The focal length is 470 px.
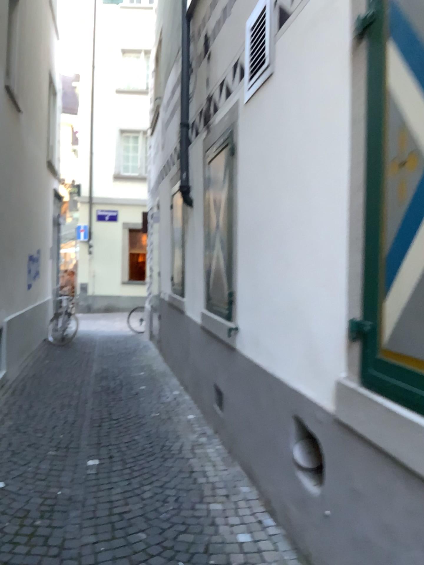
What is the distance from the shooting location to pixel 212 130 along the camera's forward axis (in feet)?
13.9

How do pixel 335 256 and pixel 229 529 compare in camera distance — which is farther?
pixel 229 529

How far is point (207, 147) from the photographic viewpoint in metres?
4.39

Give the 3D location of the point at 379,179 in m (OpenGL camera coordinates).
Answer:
(0.59, 0.34, -1.65)

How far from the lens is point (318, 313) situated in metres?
2.15

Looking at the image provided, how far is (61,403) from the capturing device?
473 centimetres

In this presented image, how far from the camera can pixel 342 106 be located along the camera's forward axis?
1.93 meters

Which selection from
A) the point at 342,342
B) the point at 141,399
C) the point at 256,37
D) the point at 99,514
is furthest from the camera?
the point at 141,399

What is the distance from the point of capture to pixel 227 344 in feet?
12.3

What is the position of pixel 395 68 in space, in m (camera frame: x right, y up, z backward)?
(0.60, 0.68, -1.55)

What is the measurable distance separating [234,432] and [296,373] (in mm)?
1364

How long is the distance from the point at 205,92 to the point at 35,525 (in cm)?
377

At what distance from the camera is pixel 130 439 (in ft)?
12.6

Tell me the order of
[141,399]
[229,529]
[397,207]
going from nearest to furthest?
[397,207] < [229,529] < [141,399]

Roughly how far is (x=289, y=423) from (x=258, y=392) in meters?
0.54

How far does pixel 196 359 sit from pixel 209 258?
115 cm

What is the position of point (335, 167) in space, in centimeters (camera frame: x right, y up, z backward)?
(52, 45, -198)

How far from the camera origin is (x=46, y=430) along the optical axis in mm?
3996

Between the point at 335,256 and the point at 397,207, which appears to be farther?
the point at 335,256

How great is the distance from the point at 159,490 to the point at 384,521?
1.73 meters

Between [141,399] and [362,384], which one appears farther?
[141,399]

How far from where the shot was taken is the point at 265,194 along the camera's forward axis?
2.89 m

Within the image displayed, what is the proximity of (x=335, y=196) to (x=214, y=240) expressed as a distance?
7.62ft
